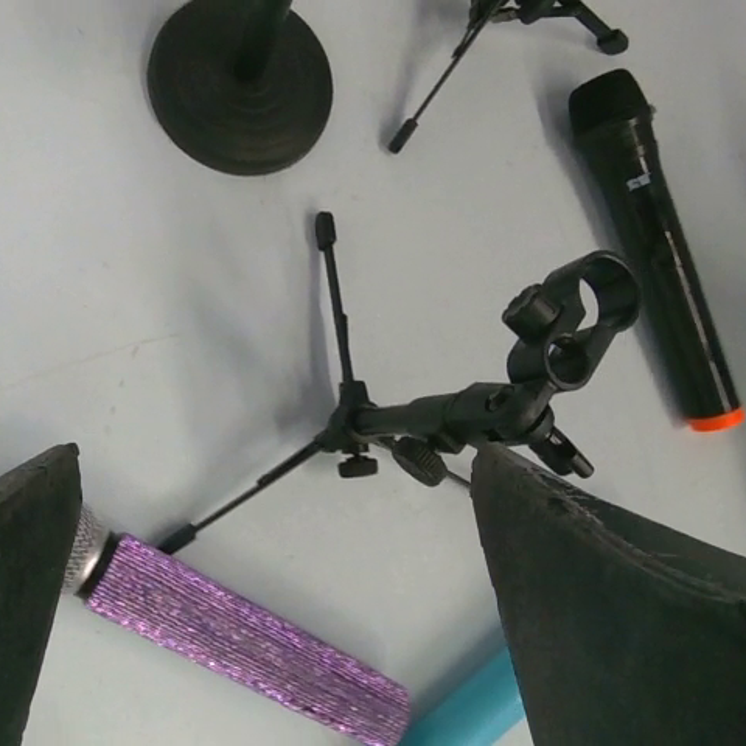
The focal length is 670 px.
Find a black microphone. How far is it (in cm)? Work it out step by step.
Pixel: (610, 108)
Edge pixels: (599, 79), (706, 431)
Span in the image = √((706 − 599)² + (431 − 79)²) = 368 px
Real span ≈ 23.8 cm
Distance = focal length × real span ÷ span in the image = 670 × 23.8 ÷ 368 = 43.3 cm
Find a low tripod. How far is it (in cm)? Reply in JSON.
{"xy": [495, 412], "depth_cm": 21.7}
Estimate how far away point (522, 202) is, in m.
0.440
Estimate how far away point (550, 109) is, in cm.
45.2
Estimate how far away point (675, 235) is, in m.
0.424
